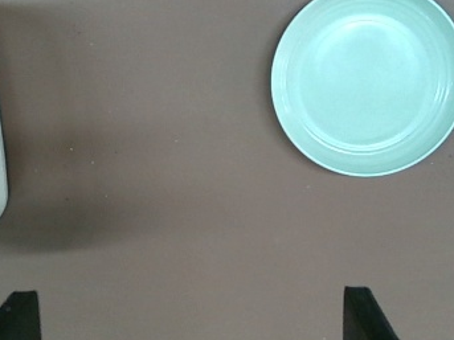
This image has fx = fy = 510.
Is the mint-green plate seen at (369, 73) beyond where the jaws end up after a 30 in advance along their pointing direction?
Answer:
no
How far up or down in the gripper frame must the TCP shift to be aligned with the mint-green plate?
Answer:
up: 2.5 in
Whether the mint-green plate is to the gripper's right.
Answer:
yes
